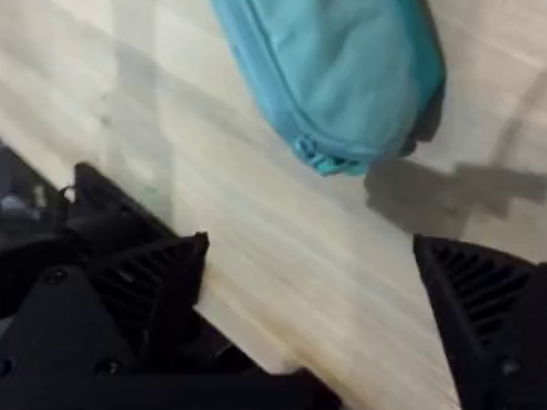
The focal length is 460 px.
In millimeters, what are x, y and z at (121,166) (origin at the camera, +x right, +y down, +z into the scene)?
(-156, -40, 485)

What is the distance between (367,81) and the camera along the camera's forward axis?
0.732ft

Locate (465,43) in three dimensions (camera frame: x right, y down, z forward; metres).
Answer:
(0.102, -0.086, 0.237)

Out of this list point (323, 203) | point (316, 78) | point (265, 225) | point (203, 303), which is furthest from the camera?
point (203, 303)

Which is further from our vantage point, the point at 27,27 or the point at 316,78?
the point at 27,27

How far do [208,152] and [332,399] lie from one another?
0.23m

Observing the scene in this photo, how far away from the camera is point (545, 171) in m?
0.23

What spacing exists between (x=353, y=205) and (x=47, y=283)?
21.4 cm

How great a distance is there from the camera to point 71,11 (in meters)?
0.46

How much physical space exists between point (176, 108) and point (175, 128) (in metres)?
0.02

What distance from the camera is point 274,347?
1.369ft

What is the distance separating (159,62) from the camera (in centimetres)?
39.9

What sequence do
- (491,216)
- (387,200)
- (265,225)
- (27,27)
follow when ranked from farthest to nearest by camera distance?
1. (27,27)
2. (265,225)
3. (387,200)
4. (491,216)

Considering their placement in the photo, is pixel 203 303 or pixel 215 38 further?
pixel 203 303

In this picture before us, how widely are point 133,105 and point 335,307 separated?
262 millimetres

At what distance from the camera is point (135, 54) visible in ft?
1.36

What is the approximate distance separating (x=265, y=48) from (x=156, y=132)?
9.47 inches

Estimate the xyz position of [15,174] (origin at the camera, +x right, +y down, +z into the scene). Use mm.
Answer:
(-1382, -166, 2579)

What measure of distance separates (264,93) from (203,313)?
0.31 meters

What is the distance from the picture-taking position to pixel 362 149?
0.733ft

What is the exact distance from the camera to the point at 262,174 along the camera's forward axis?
1.187ft

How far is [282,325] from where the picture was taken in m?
0.40

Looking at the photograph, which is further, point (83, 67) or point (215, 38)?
point (83, 67)
